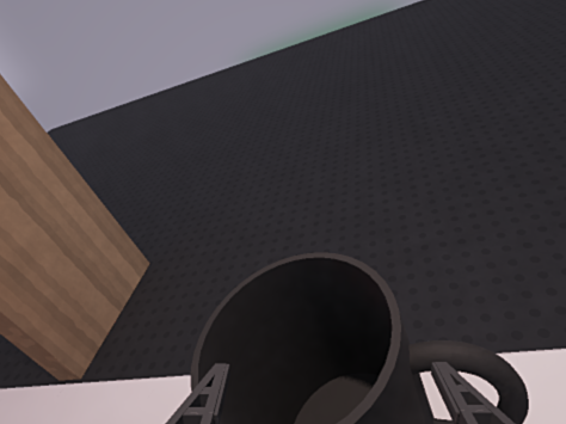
depth reading for pixel (512, 157) ... 1372 millimeters
pixel (96, 358) distance from lens ... 1387 millimeters
the mug near (325, 366) z-depth ... 222 millimeters
